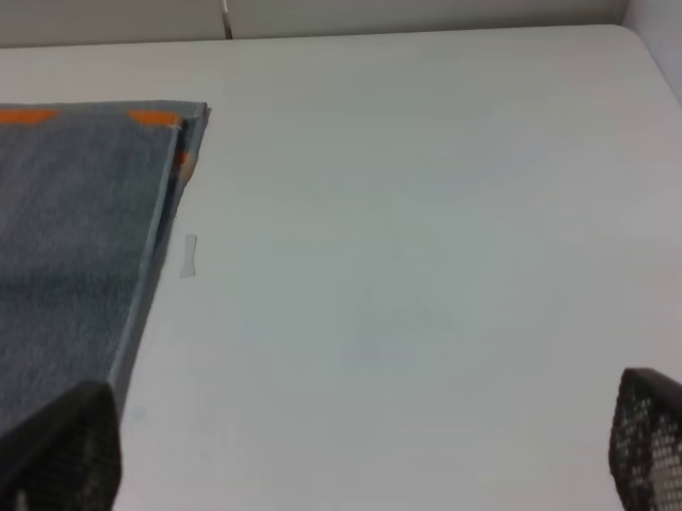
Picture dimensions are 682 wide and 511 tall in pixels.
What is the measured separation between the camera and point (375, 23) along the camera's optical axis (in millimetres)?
663

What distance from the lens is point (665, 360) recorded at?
1.355 feet

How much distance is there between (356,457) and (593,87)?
421 mm

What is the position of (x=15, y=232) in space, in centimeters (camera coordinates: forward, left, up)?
(48.1, 24.0, 1.8)

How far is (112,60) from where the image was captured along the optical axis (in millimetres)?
634

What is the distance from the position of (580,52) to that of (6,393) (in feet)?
1.888

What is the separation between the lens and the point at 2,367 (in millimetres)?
413

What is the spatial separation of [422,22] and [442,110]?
0.135 metres

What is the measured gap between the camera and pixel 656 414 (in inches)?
3.81

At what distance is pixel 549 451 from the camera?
0.375 m

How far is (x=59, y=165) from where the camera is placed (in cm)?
52.9

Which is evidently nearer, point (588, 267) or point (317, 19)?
point (588, 267)

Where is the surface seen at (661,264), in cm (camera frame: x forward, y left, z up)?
(46.5, -22.5, -0.6)

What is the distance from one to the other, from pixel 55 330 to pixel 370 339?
206mm

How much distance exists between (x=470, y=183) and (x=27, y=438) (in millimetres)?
467

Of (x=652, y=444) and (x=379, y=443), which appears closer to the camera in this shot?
(x=652, y=444)

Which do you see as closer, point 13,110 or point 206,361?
point 206,361

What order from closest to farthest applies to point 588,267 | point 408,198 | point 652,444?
1. point 652,444
2. point 588,267
3. point 408,198

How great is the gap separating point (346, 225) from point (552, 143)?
0.198m

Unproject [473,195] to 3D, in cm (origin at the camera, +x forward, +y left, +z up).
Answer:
(51.4, -10.3, 4.9)

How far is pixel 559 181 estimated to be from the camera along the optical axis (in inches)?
20.58

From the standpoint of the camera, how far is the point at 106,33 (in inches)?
25.78

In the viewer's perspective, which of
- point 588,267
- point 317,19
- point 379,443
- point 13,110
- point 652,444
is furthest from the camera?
point 317,19
